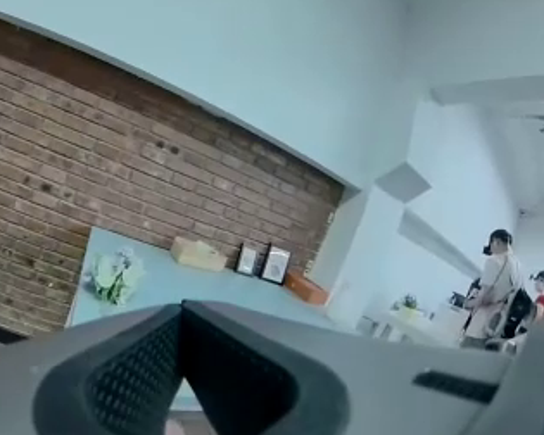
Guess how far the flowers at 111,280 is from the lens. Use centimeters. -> approx. 50.7 cm
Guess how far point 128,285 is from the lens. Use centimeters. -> approx. 54.6 cm
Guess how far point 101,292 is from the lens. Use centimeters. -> approx. 51.4 cm
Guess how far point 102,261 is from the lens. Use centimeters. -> approx. 50.5 cm
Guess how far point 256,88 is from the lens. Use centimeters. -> approx. 105.3 cm
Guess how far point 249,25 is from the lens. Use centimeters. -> approx. 96.1 cm
